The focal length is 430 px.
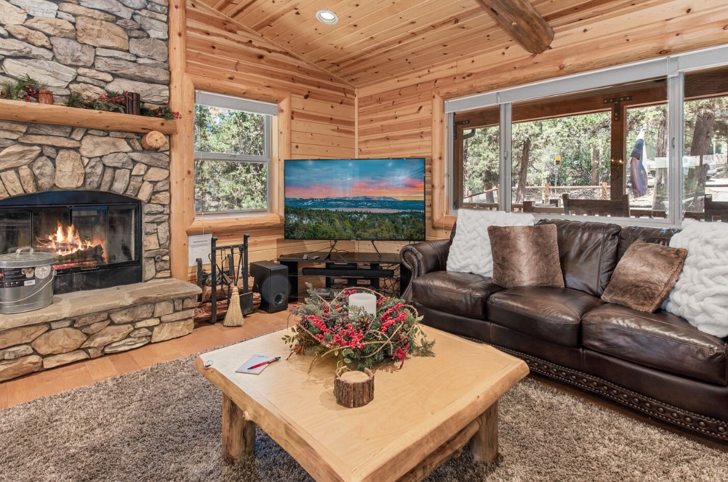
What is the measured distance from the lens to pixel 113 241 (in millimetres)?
3354

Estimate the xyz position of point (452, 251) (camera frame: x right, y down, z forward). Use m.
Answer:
(0.69, 0.09, 3.39)

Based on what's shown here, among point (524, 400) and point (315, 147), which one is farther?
point (315, 147)

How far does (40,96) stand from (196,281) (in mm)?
1775

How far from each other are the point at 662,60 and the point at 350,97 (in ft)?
10.0

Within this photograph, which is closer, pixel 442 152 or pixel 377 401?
pixel 377 401

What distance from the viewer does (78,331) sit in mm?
2757

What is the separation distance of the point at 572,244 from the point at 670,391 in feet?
4.00

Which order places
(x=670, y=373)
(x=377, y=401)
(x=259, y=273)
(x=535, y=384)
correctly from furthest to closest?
(x=259, y=273)
(x=535, y=384)
(x=670, y=373)
(x=377, y=401)

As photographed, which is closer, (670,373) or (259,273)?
(670,373)

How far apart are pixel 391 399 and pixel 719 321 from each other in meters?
1.55

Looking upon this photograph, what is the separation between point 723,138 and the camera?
2912mm

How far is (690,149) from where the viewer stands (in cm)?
306

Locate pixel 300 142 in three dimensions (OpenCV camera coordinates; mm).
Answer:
(-682, -1047, 4637)

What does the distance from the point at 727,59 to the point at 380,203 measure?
269cm

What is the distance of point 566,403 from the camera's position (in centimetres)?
223

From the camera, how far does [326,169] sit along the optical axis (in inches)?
169

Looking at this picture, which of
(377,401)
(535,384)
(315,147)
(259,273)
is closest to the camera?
(377,401)

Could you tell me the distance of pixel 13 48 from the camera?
2879mm

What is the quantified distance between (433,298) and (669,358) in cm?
140

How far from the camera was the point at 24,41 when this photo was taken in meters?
2.92

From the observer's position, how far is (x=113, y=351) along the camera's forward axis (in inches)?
115

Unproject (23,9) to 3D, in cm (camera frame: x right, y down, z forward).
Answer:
(-231, -157, 293)
